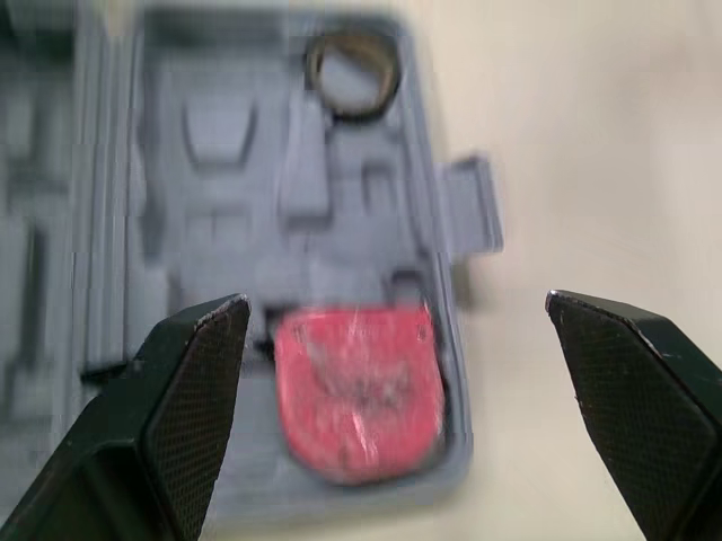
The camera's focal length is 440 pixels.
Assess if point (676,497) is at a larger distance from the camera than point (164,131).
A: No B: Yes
A
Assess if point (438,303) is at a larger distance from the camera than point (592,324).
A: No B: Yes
B
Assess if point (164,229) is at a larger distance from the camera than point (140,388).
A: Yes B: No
A
